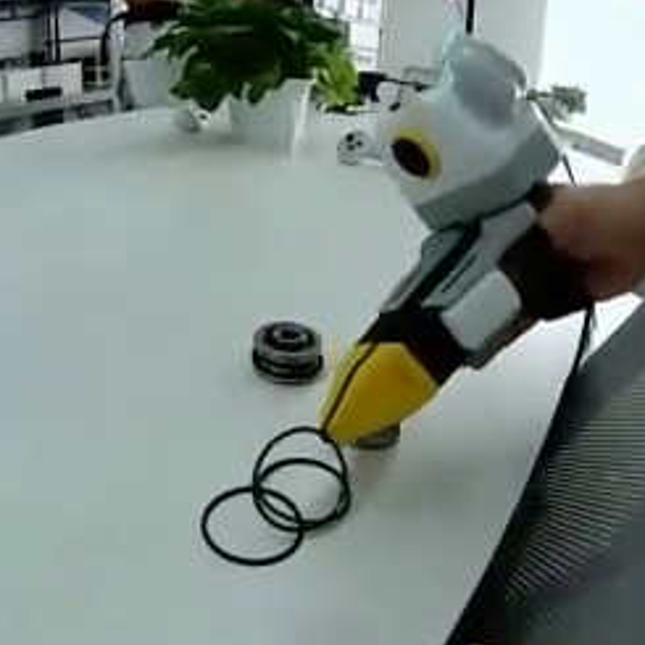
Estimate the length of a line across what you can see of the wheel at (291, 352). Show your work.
Actual size ≈ 4.1 cm
Endpoints: (251, 352), (322, 352)
Size in pixels = 322 - 251 = 71 px
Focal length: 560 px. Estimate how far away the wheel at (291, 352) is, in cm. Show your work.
Distance = focal length · actual size / size in pixels = 560 · 4.1 / 71 = 32.3 cm
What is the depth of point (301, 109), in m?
0.88
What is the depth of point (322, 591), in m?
0.21
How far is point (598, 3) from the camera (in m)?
3.38
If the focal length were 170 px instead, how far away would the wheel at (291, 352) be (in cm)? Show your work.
Distance = focal length · actual size / size in pixels = 170 · 4.1 / 71 = 9.8 cm
